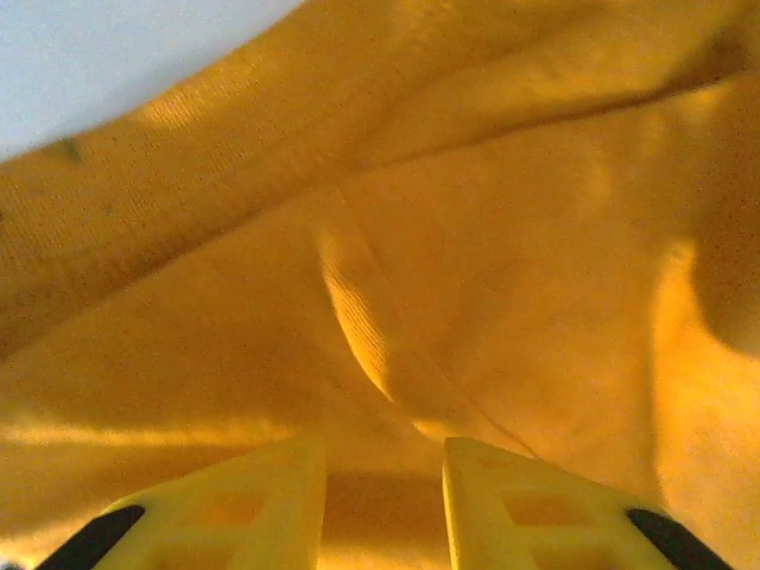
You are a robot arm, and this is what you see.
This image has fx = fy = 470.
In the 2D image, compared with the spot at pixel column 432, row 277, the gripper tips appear lower.
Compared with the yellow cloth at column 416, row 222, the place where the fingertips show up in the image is lower.
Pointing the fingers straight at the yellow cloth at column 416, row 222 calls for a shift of 0.7 centimetres right and 3.8 centimetres up.
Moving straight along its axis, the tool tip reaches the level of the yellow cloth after 3.3 centimetres.
